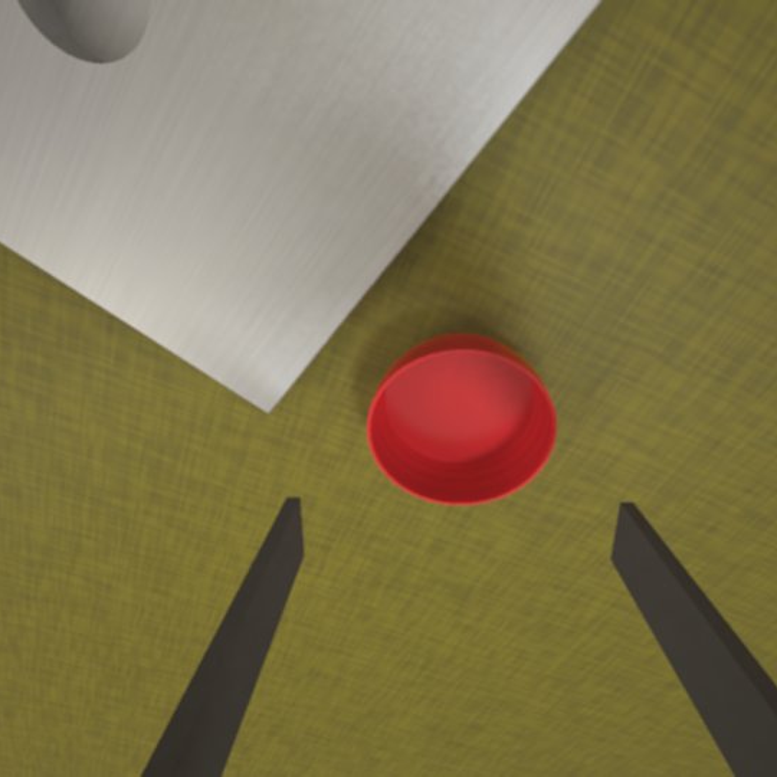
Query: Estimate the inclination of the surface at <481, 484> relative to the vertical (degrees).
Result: 7
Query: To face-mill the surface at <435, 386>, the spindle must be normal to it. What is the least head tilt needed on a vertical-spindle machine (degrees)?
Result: 0
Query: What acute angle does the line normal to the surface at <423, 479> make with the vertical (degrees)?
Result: 83
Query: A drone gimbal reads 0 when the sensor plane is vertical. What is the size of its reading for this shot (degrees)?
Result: 59
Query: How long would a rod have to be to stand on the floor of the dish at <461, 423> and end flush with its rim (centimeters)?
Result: 1.8
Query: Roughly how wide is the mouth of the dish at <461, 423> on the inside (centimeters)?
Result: 5.6
